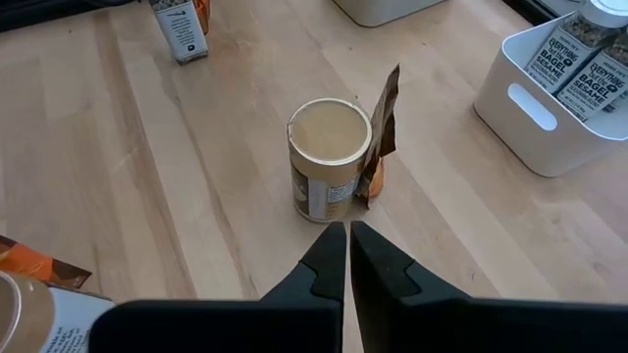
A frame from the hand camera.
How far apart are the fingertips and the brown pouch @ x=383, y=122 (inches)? 5.4 in
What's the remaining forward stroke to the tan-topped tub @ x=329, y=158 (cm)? 10.7 cm
